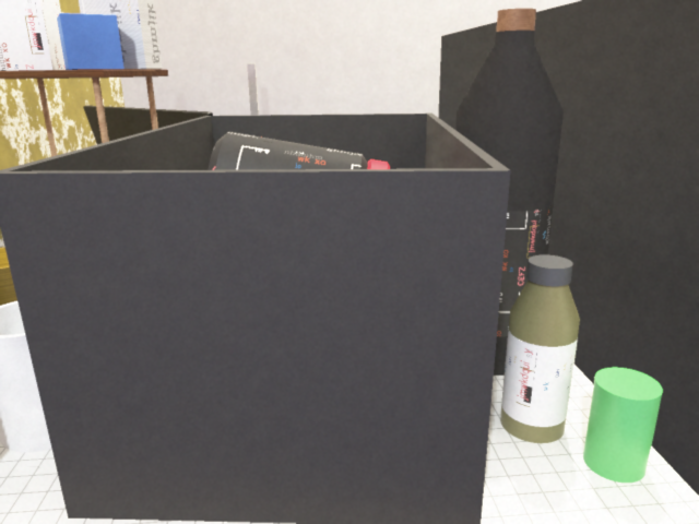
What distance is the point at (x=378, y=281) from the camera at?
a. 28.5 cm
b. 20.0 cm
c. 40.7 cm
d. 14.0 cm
a.
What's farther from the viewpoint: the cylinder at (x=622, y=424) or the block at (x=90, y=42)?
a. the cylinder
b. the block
b.
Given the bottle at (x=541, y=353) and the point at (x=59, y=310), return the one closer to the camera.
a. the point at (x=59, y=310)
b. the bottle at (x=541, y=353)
a.
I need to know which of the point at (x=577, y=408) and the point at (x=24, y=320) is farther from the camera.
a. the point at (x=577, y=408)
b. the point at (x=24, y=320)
a.
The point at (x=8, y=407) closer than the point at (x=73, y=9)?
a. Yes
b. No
a.
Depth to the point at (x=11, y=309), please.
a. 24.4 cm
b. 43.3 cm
b.
